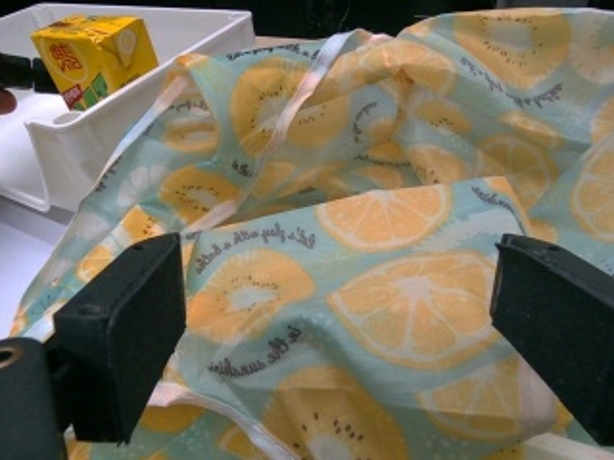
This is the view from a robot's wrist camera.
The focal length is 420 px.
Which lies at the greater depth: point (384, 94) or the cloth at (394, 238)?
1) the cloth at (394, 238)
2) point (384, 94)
2
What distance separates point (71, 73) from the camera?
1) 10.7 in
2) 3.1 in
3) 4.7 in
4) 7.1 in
1
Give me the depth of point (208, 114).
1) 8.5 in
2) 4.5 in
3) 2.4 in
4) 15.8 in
1
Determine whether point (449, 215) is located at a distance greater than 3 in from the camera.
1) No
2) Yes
2
